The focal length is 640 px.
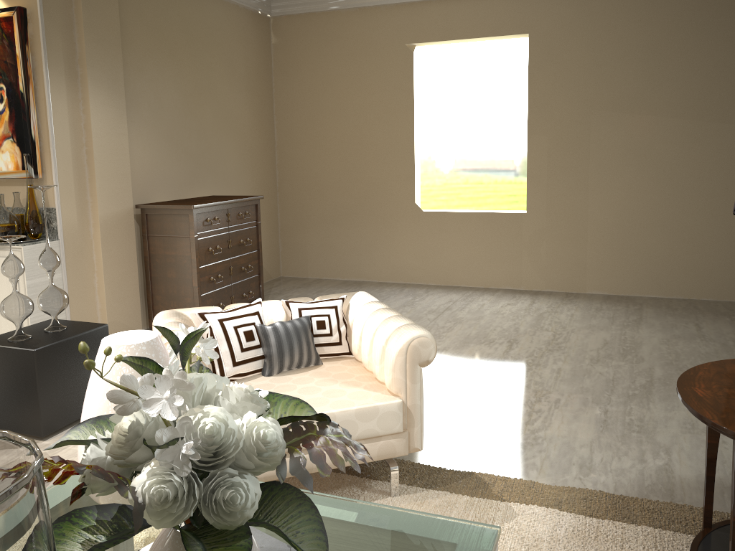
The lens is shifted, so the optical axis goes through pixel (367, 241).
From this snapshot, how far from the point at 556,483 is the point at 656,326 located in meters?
2.15

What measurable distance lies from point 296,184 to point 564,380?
320cm

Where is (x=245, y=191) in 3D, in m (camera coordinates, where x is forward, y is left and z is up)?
(5.15, 0.99, 0.40)

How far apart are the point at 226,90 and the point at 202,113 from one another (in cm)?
38

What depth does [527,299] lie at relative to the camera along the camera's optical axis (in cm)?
467

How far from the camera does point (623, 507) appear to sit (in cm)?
192

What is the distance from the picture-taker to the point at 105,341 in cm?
145

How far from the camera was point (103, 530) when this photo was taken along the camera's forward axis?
3.34 feet

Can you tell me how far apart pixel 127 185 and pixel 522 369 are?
2505 mm

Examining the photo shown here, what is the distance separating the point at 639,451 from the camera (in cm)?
231

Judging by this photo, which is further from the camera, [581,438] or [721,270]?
[721,270]

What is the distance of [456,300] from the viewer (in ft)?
15.3

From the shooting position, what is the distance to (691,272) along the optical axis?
14.9 feet

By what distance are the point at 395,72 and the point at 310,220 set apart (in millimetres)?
1462

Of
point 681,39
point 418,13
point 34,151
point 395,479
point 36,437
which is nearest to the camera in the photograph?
point 395,479

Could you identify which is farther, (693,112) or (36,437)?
(693,112)

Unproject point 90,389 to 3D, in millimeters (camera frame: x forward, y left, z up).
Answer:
(1386, 603, -324)

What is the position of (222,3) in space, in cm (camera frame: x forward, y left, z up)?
(478, 109, 179)

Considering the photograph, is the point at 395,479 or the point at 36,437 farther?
the point at 36,437

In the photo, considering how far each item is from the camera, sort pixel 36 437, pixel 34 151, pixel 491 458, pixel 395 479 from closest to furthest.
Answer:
pixel 395 479 → pixel 491 458 → pixel 36 437 → pixel 34 151

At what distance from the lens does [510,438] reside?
8.00 feet

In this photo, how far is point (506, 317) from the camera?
418cm

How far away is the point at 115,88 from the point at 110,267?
3.42 ft
